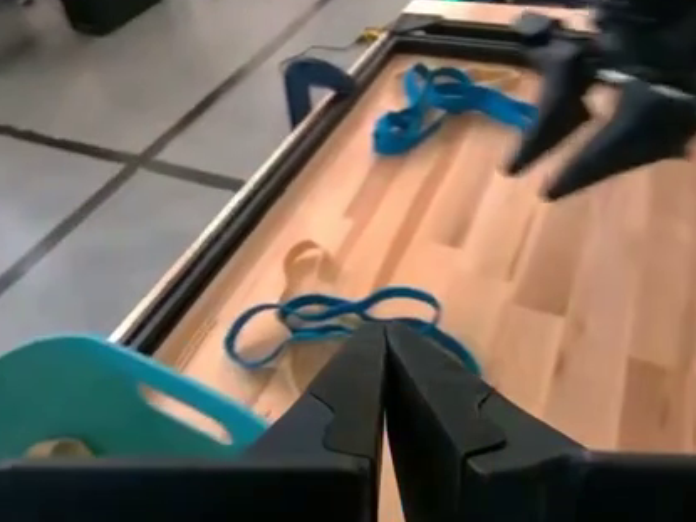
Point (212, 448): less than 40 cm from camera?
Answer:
Yep
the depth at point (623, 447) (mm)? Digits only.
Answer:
329
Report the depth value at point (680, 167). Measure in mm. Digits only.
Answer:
509
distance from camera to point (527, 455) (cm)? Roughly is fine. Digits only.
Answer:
6
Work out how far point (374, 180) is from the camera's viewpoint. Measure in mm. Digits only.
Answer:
537
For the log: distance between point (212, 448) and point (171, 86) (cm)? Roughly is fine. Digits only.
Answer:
276
